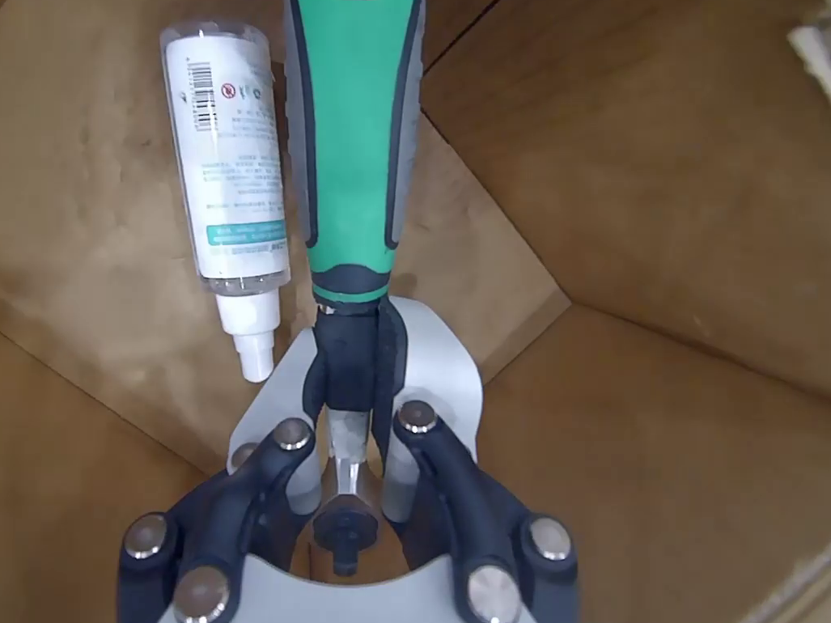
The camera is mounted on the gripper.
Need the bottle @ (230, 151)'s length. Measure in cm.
14.9 cm
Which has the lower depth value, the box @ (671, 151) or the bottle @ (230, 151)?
The box
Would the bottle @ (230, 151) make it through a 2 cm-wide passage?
Nope
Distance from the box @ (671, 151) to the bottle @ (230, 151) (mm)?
145 mm
